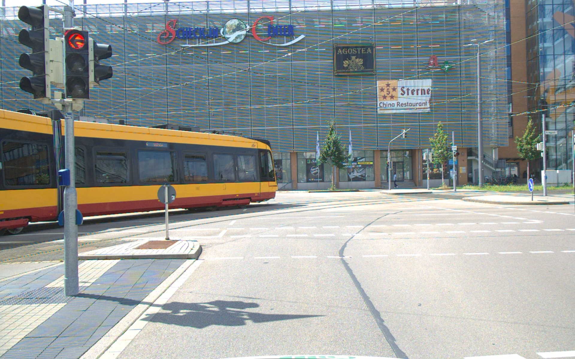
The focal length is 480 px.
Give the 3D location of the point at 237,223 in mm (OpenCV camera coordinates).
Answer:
(-1727, 1406, 15252)

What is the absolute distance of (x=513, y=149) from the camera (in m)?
67.2

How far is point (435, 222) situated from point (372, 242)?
4.54m

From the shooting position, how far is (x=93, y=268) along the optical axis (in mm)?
7903

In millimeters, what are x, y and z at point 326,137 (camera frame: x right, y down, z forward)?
(3802, -4178, 53811)

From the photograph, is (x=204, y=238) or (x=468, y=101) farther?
(x=468, y=101)

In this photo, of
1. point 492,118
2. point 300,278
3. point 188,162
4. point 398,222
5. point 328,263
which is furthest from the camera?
point 492,118

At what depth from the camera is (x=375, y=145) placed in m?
61.8

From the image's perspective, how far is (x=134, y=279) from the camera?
273 inches

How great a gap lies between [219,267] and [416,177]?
56.8 meters

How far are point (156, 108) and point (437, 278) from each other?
5956cm

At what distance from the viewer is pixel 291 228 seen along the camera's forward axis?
45.0 feet

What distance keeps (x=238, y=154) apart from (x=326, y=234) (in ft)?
36.9

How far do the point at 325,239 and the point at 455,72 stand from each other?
55697 mm

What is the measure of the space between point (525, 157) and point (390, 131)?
15.9 metres

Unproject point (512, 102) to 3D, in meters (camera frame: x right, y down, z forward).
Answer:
(30.69, -9.79, 67.22)

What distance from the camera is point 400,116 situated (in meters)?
62.0

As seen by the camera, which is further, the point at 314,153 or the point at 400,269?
the point at 314,153

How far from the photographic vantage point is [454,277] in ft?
23.7

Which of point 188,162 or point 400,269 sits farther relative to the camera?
point 188,162

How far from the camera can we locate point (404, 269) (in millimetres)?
7864

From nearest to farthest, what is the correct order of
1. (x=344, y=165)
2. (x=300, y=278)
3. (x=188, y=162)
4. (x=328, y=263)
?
(x=300, y=278), (x=328, y=263), (x=188, y=162), (x=344, y=165)

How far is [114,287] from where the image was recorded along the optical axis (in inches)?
259
